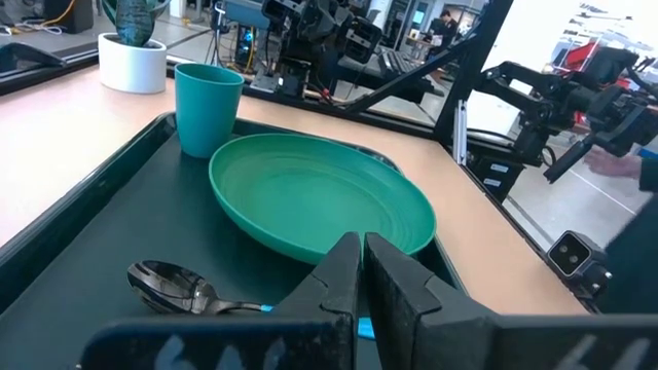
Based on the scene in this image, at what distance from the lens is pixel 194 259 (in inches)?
10.82

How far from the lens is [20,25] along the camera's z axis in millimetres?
3037

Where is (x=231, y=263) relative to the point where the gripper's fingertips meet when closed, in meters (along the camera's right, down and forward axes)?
(-0.095, 0.045, 0.172)

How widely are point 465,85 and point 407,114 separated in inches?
6.05

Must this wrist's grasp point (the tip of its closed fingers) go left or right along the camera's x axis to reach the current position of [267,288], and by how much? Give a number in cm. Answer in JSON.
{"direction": "left", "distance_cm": 6.2}

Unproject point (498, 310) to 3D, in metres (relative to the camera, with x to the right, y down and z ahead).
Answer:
(0.162, 0.120, 0.323)

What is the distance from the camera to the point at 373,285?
3.46 inches

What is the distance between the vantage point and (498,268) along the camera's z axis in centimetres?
39.1

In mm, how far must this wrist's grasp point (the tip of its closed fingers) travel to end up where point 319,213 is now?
260

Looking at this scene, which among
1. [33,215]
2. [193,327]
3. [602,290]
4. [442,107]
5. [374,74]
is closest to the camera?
[193,327]

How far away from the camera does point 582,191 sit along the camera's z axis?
2864 mm

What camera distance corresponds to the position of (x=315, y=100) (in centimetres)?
74.4

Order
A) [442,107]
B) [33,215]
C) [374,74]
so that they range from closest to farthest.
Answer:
[33,215] < [442,107] < [374,74]

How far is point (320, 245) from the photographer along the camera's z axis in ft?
1.048

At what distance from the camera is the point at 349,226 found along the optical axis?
0.359 meters

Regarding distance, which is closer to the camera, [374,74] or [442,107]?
[442,107]

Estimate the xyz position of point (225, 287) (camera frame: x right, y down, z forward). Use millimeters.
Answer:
(-83, 77, 259)

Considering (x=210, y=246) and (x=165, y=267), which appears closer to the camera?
(x=165, y=267)

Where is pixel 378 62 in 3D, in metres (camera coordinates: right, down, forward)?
(0.157, -0.424, 1.117)

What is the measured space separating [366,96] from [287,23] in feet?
0.754

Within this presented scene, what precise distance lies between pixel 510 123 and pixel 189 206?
0.852 meters

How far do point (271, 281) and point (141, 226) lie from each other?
125 mm

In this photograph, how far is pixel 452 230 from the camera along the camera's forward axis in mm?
441

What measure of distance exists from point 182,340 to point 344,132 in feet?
2.082

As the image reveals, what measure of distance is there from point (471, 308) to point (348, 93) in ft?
2.991

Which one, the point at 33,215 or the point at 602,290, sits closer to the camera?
the point at 33,215

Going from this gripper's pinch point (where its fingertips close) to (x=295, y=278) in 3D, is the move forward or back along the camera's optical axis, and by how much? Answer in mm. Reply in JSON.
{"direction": "forward", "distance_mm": 175}
